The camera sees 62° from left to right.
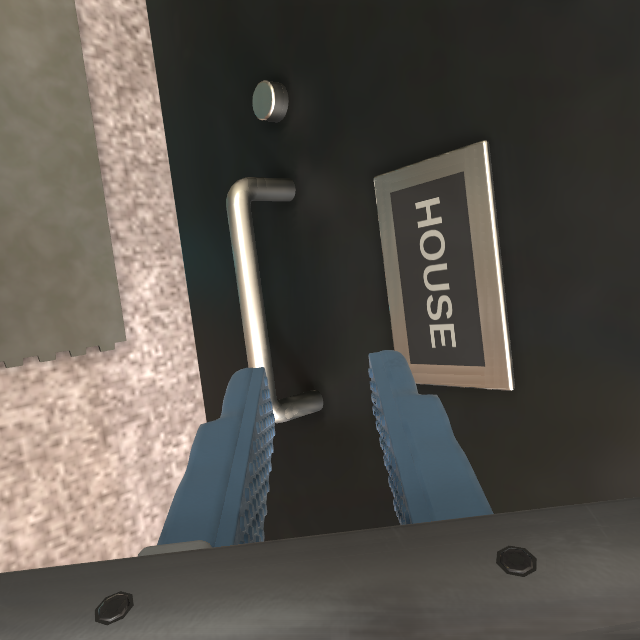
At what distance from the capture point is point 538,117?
0.535 ft

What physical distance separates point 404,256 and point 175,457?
94.5 centimetres

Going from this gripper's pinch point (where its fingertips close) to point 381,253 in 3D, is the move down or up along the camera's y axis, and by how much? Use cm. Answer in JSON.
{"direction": "up", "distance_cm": 4.8}

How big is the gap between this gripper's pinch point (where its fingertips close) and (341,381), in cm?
8.8

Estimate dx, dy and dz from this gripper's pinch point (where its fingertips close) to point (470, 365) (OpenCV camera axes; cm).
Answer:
(5.4, -0.5, 2.8)

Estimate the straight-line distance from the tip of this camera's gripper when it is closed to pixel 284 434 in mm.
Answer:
138

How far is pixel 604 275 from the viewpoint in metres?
0.15

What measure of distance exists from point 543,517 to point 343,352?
0.578 ft

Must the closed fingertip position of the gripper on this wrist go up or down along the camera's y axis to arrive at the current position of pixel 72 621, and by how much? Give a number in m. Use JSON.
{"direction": "down", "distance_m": 0.016}

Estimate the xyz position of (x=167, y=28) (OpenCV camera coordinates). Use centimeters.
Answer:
(-9.4, -18.0, 32.8)

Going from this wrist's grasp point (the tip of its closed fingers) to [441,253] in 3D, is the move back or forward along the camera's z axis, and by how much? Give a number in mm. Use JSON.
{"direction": "forward", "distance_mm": 31}

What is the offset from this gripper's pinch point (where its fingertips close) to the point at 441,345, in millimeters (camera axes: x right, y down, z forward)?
(45, -11, 37)

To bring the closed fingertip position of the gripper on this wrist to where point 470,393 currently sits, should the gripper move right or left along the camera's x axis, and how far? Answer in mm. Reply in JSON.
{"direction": "right", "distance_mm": 55}

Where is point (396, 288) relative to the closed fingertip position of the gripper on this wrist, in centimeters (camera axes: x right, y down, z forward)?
(3.0, -3.3, 5.0)

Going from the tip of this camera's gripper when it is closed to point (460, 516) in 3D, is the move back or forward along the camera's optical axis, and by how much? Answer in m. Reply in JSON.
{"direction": "back", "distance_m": 0.072}

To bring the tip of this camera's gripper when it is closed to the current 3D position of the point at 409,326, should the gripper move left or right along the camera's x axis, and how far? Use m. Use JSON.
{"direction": "right", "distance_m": 0.035}

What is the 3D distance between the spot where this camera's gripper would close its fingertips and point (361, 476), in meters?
0.10

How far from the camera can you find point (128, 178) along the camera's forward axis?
1.00 m

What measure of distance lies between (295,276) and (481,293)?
0.11 metres

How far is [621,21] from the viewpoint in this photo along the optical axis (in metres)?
0.14
